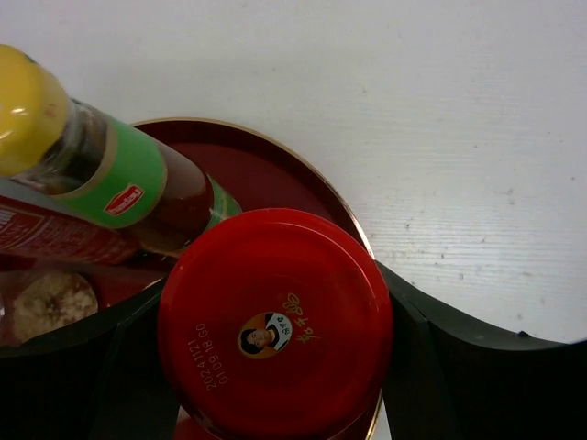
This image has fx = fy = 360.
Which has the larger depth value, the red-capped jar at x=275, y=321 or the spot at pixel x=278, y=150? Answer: The spot at pixel x=278, y=150.
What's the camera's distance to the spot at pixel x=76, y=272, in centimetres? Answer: 27.5 centimetres.
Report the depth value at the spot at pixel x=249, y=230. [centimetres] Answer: 9.6 centimetres.
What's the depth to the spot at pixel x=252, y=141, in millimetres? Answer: 265 millimetres.
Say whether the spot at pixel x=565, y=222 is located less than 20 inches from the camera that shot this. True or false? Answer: True.
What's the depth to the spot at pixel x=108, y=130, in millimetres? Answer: 116 millimetres.
